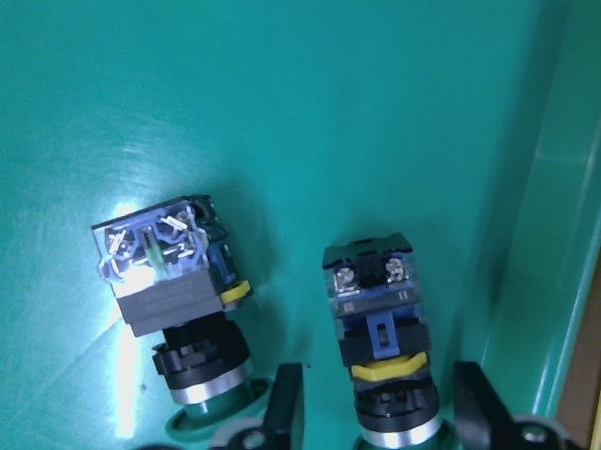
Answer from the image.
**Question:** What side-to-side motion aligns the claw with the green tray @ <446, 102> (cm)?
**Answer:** 2.7 cm to the right to line up with the green tray @ <446, 102>.

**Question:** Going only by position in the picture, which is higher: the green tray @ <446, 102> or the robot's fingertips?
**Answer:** In the picture, the green tray @ <446, 102> appears higher than the robot's fingertips.

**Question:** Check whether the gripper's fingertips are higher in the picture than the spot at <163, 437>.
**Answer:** Yes.

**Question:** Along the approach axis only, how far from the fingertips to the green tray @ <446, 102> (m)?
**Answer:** 0.032 m forward.

